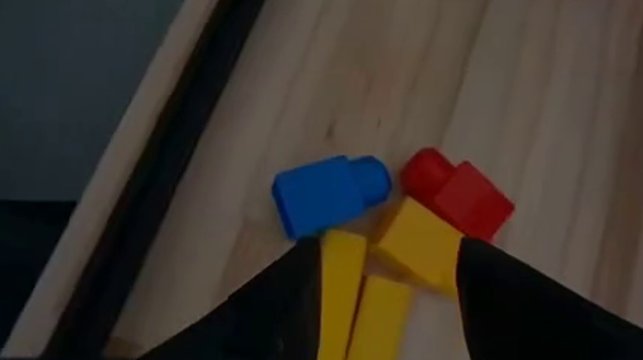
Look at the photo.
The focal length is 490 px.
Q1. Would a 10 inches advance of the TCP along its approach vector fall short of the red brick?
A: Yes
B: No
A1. B: No

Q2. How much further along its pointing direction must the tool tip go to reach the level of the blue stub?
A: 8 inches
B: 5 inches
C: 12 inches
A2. B: 5 inches

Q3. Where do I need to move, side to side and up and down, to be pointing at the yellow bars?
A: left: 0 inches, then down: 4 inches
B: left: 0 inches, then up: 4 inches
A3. A: left: 0 inches, then down: 4 inches

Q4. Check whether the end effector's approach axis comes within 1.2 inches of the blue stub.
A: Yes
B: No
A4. B: No

